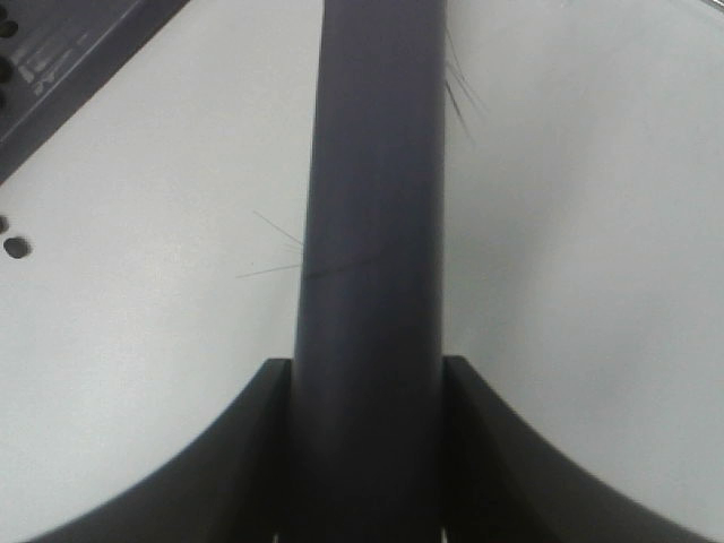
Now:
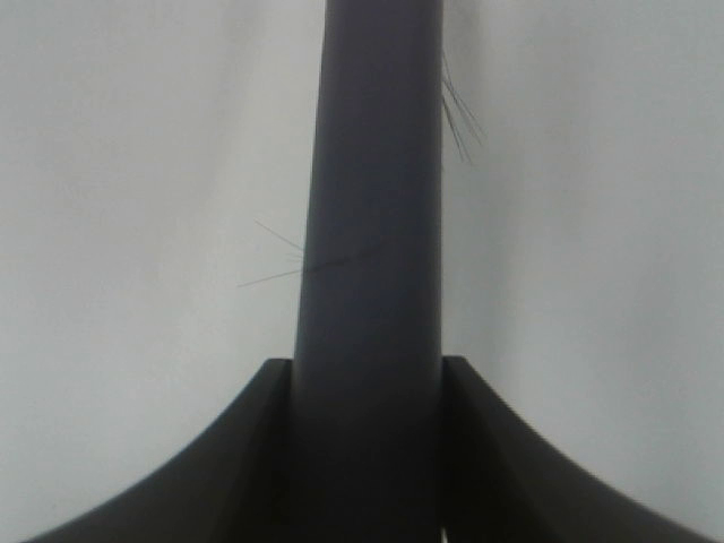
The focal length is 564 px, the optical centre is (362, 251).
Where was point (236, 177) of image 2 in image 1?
[643, 312]
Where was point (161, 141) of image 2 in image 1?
[583, 244]
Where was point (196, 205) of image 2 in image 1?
[591, 325]
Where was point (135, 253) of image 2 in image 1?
[508, 351]
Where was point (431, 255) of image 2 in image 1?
moved
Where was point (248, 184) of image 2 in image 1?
[651, 325]
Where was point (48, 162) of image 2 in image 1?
[462, 219]
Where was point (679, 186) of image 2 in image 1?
out of view
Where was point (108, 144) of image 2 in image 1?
[529, 225]
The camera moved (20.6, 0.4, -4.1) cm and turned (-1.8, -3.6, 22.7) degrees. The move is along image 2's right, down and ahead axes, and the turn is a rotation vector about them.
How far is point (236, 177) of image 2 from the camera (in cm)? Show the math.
In image 1: (643, 312)
Lens distortion: small
With the camera's turn undone = (643, 312) rotated by (1.8, 3.6, -22.7) degrees = (686, 172)
Shift in x = 686 − 236 = 450 px
Pixels from centre = 686 − 362 = 324 px
Depth = (focal length × move right − pixels from centre × move ahead) ÷ shift = (564 × 20.6 − 324 × (-4.1)) ÷ 450 = (11618.4 − (-1328.4)) ÷ 450 = 12946.8 ÷ 450 = 28.8 cm
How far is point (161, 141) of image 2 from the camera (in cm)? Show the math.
In image 1: (583, 244)
Lens distortion: small
With the camera's turn undone = (583, 244) rotated by (1.8, 3.6, -22.7) degrees = (601, 132)
Shift in x = 601 − 161 = 440 px
Pixels from centre = 601 − 362 = 239 px
Depth = (focal length × move right − pixels from centre × move ahead) ÷ shift = (564 × 20.6 − 239 × (-4.1)) ÷ 440 = (11618.4 − (-979.9)) ÷ 440 = 12598.3 ÷ 440 = 28.6 cm
